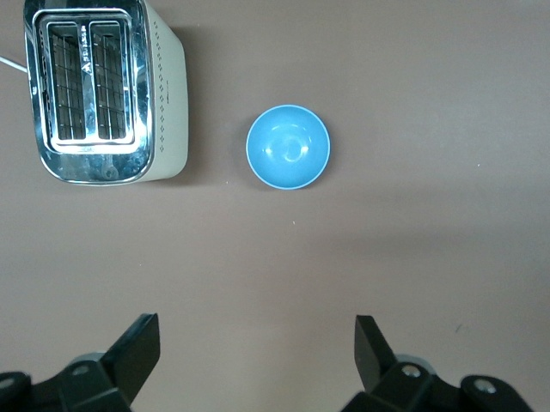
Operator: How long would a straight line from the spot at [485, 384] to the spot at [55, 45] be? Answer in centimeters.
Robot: about 53.8 cm
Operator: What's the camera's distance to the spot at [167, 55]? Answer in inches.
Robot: about 18.2 in
